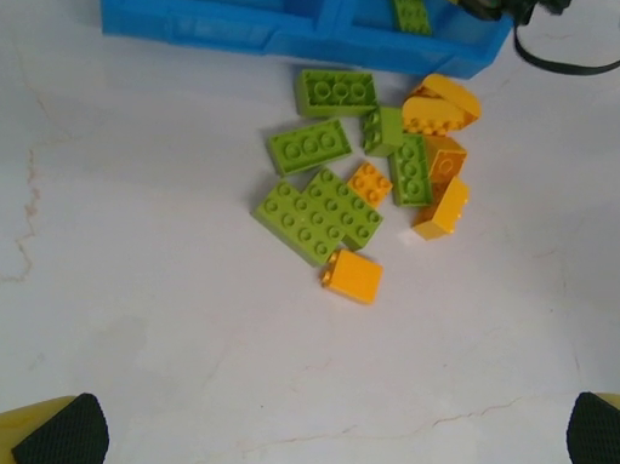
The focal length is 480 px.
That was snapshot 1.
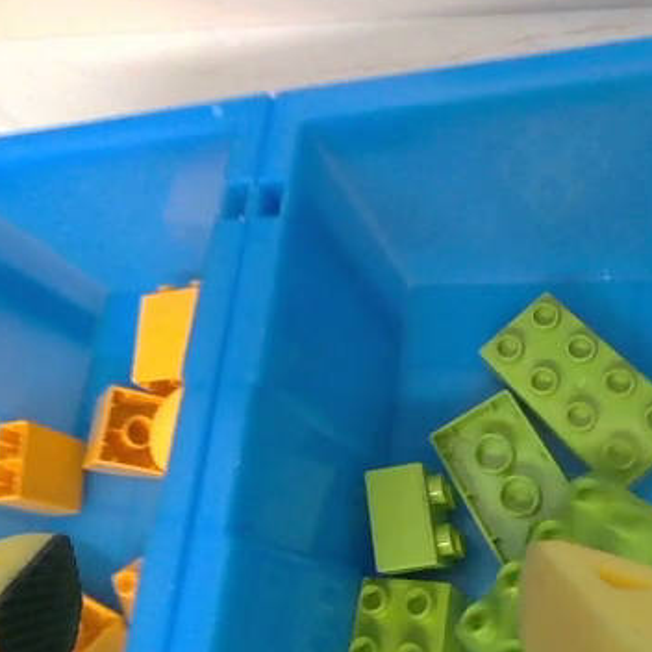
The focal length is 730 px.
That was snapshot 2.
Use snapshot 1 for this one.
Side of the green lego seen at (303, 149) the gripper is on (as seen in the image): right
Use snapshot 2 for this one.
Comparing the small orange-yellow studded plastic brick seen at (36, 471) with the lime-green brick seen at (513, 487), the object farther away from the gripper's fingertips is the small orange-yellow studded plastic brick.
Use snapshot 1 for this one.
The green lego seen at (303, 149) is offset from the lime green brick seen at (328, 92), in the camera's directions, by 1.9 centimeters to the left, 4.7 centimeters down and 0.8 centimeters back.
